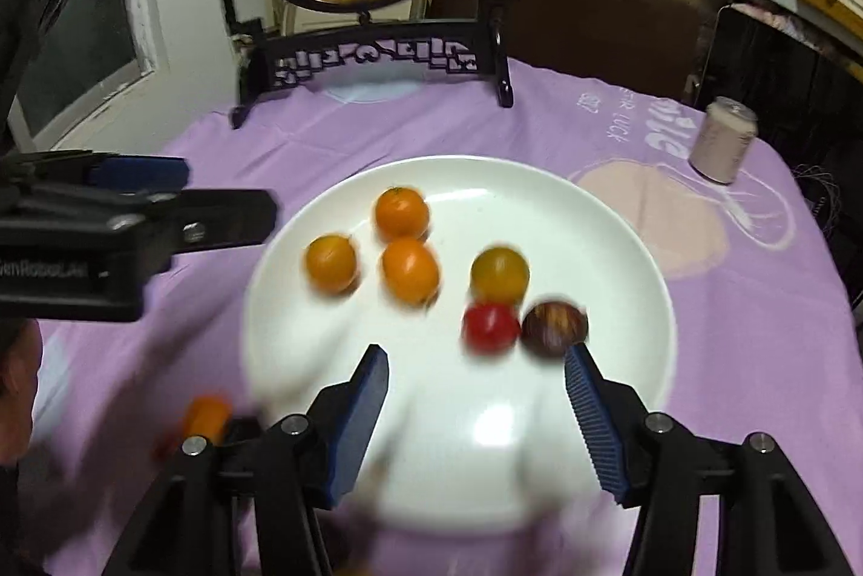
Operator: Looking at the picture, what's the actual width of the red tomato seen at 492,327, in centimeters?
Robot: Around 3.1 centimeters.
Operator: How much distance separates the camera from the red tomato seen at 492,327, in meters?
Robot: Around 0.195 meters.
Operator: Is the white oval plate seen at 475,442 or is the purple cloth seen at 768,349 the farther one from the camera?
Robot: The purple cloth.
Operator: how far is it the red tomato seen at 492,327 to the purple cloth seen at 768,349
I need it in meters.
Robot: Around 0.213 meters.
